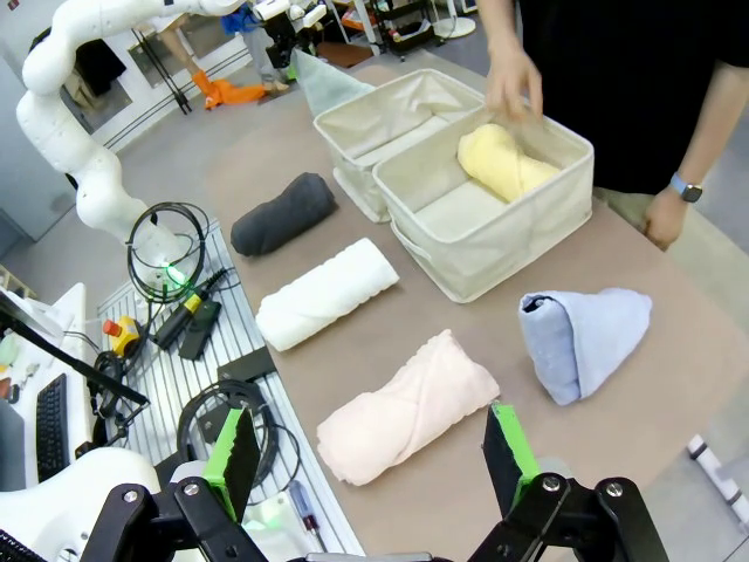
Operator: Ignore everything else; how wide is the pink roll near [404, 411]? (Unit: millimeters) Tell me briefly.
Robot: The real width of the pink roll near [404, 411] is roughly 87 millimeters.
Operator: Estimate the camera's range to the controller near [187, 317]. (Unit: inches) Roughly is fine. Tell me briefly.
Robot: The distance from the camera to the controller near [187, 317] is 38 inches.
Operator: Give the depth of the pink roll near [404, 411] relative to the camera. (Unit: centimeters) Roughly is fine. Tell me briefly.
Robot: The camera sees the pink roll near [404, 411] at a depth of 47 centimeters.
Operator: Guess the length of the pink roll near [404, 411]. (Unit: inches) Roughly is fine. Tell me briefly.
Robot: End to end, the pink roll near [404, 411] spans about 8 inches.
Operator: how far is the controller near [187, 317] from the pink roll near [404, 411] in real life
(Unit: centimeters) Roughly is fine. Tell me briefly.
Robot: distance from the pink roll near [404, 411] to the controller near [187, 317] is roughly 69 centimeters
